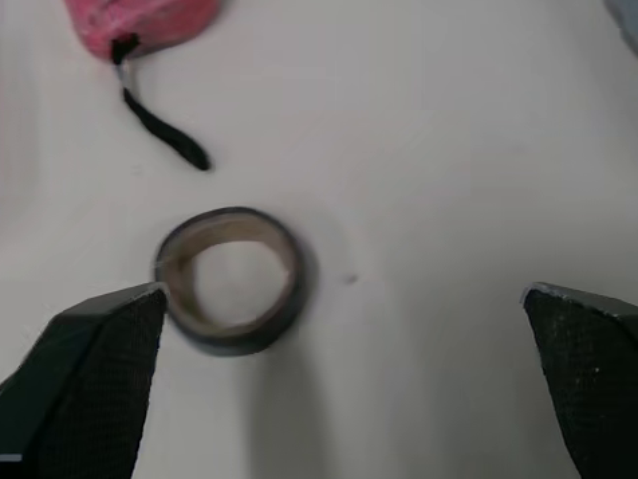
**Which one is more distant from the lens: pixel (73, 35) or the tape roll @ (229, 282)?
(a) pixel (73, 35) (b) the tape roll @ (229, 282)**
a

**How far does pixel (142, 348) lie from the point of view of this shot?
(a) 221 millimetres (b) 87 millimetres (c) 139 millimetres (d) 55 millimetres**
b

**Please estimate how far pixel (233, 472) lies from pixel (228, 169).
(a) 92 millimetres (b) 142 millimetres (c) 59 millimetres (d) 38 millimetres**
a

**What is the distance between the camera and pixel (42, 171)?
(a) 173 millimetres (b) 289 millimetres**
a

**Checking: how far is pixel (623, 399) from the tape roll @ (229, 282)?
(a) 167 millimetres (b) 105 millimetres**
b

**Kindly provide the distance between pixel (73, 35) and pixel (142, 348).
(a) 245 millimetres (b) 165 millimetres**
b

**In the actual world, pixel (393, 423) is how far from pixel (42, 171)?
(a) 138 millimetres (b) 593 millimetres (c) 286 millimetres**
a

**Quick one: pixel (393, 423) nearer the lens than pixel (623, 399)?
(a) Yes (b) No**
b

